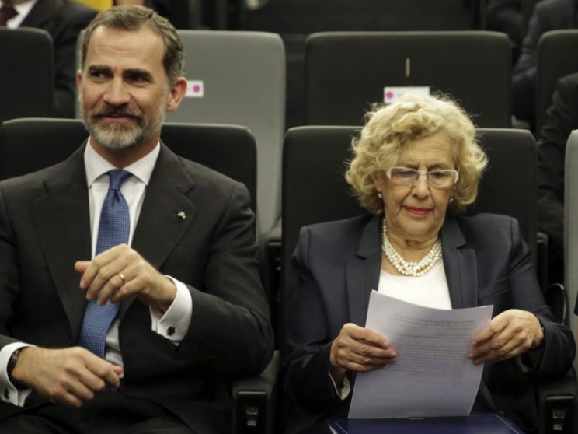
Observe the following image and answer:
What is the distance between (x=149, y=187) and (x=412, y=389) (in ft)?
2.78

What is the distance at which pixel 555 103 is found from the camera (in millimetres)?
8003

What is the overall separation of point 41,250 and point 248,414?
2.36 ft

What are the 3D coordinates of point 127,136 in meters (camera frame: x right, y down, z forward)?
(-0.37, -0.19, 5.50)

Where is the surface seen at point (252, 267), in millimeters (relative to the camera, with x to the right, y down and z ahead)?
(-84, 115, 5470)

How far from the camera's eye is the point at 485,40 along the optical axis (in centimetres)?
797

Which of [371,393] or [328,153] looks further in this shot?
[328,153]

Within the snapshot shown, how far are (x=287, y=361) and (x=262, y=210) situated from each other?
226 cm

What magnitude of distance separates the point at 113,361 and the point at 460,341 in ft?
2.70

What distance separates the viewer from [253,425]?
16.2 feet

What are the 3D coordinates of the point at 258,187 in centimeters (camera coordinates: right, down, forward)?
(-10, -9, 776)

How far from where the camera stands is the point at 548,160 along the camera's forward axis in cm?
775

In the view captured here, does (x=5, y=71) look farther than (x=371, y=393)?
Yes

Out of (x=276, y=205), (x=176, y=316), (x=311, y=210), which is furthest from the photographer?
(x=276, y=205)

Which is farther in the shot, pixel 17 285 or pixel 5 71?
pixel 5 71

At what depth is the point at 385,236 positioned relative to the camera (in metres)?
5.71

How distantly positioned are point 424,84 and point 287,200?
212 centimetres

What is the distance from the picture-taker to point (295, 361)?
17.6ft

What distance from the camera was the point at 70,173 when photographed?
559 centimetres

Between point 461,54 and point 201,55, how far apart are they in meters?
0.92

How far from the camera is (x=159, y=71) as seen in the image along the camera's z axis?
18.6 ft

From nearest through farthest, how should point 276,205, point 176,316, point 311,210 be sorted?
point 176,316, point 311,210, point 276,205

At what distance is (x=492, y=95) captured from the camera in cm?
792
